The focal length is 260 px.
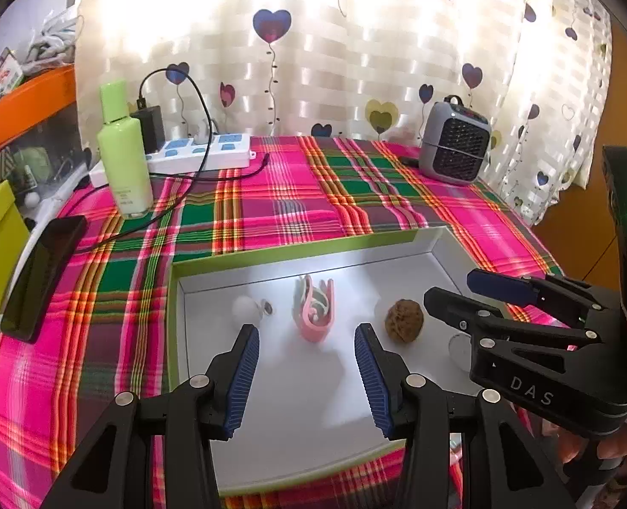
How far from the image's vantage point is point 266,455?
11.6 centimetres

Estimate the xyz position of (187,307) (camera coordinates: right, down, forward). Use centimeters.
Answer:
(-9.4, 3.9, 17.7)

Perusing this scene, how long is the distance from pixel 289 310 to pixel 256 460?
4.25 inches

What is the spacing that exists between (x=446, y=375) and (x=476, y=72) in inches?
25.08

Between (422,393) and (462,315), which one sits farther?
(462,315)

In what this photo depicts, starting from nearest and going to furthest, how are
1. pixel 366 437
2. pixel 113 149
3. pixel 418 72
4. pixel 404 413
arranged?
pixel 404 413 < pixel 366 437 < pixel 113 149 < pixel 418 72

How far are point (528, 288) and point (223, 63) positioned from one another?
1.667 feet

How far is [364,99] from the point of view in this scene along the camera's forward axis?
0.457 metres

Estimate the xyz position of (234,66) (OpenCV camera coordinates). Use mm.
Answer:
(-133, -325, 351)

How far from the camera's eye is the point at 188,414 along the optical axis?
0.058m

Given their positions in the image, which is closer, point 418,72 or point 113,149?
point 113,149

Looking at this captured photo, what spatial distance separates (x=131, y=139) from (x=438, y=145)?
39.9 cm

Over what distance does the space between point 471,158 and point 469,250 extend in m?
0.186

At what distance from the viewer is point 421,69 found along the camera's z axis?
40.1 cm

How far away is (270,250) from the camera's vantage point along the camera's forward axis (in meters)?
0.183

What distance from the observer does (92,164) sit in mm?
342

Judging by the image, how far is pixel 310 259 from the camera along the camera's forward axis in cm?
20.2

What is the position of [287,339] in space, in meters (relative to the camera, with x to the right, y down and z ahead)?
(-0.018, 0.058, 0.173)

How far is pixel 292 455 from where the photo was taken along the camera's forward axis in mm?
118

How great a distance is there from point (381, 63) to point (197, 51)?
0.341 m

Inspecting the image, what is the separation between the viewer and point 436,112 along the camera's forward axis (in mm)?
321

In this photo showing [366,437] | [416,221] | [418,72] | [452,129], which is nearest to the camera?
[366,437]
